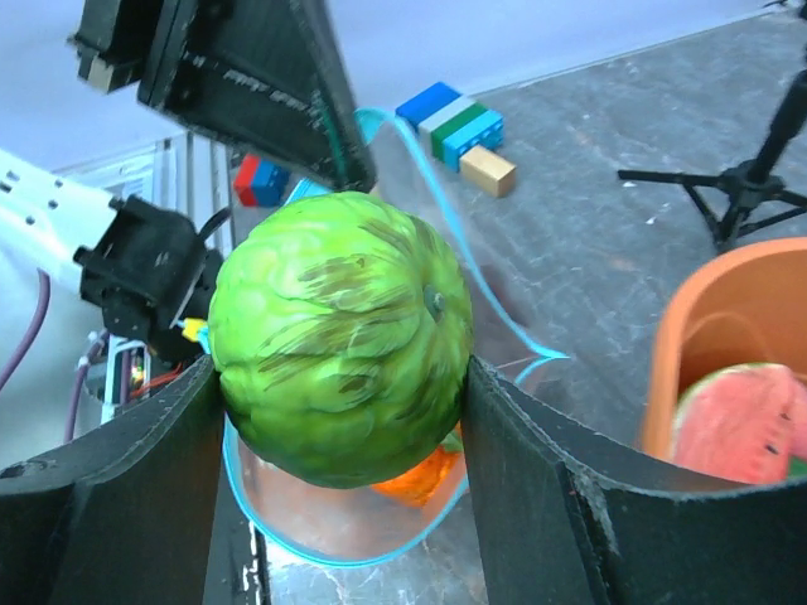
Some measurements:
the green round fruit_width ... 61 millimetres
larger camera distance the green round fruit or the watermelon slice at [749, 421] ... the watermelon slice
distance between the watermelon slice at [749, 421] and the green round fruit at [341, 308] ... 258 millimetres
